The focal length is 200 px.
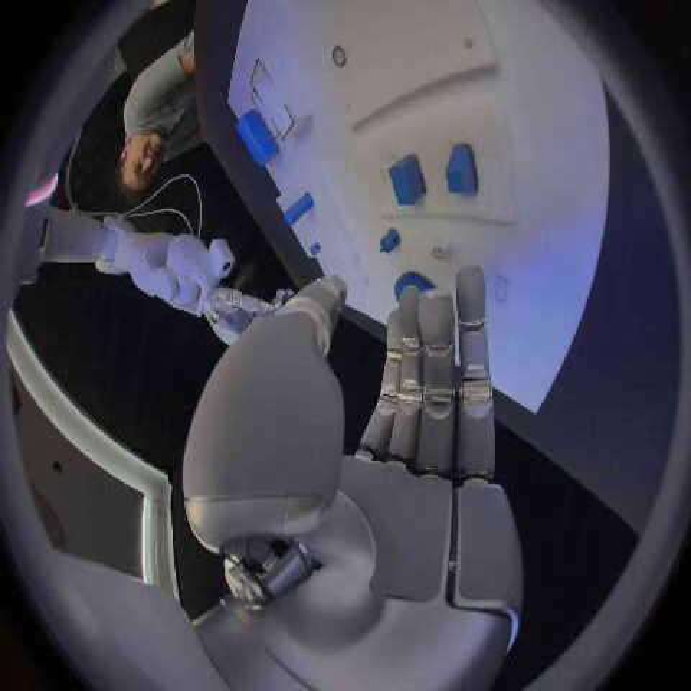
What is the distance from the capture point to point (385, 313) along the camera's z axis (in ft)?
0.968

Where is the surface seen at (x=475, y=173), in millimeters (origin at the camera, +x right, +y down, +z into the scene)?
(68, -73, 75)

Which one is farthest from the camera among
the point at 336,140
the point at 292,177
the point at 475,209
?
the point at 292,177

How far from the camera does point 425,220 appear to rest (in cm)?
13.1

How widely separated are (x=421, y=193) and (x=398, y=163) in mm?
22

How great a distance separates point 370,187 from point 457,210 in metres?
0.079

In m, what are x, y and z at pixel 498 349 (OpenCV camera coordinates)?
(0.140, 0.003, 0.150)

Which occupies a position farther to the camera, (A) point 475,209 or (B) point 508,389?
(B) point 508,389

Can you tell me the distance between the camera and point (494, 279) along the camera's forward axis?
11.4 cm

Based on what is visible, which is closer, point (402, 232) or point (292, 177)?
point (402, 232)

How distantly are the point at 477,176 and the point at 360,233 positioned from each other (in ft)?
0.475

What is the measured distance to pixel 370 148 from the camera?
0.118 meters

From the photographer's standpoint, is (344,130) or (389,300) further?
(389,300)

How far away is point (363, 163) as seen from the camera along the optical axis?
133 millimetres

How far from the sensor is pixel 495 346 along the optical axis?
0.150 m

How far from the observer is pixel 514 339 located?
0.419 feet

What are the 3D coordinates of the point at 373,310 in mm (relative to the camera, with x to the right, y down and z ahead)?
(42, -47, 320)

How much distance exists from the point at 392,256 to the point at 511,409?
0.218 meters

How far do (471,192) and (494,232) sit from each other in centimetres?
2.9

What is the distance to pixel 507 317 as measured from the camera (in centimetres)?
12.3

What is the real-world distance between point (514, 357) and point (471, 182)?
130mm

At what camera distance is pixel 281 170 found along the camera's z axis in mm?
234

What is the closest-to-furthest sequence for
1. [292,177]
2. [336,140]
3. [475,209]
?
[475,209] → [336,140] → [292,177]
